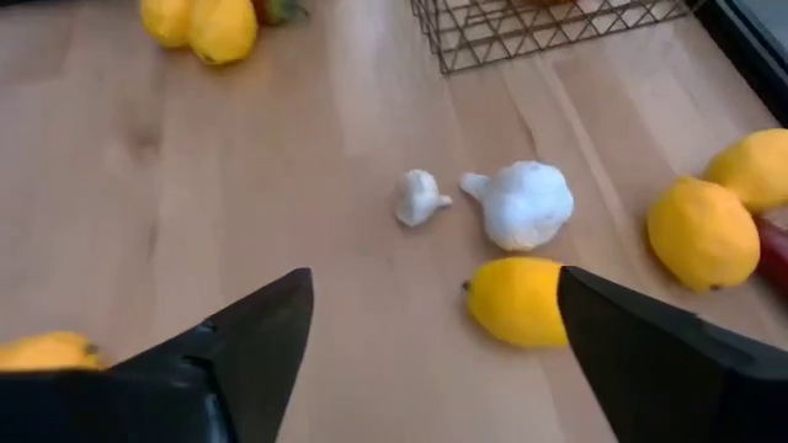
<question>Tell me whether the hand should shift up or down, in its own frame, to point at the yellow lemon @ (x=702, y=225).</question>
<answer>Down.</answer>
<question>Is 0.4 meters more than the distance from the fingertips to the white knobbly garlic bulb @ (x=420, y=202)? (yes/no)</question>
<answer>Yes.</answer>
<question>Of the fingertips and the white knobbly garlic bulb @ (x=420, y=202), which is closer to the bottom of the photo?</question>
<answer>The fingertips.</answer>
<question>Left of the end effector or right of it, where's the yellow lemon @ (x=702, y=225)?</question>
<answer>Right.</answer>
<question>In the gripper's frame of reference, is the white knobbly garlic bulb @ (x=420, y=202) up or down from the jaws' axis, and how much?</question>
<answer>Down: 0.023 meters.</answer>
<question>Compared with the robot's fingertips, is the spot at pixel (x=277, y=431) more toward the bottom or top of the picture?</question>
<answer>Bottom.</answer>
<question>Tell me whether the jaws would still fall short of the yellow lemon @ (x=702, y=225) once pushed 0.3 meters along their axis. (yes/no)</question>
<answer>No.</answer>
